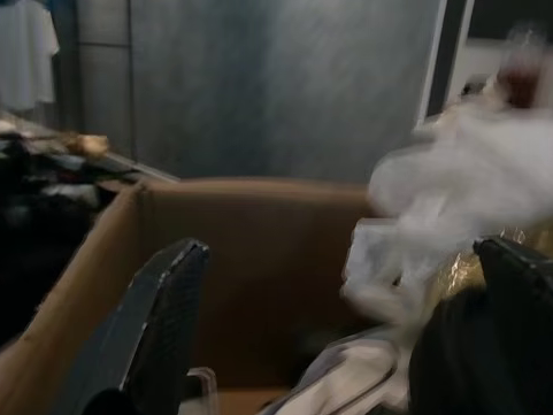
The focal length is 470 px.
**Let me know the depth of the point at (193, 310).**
About 9.7 centimeters

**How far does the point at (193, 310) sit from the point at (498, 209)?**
About 20.9 centimeters

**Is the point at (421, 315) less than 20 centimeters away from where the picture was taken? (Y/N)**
N

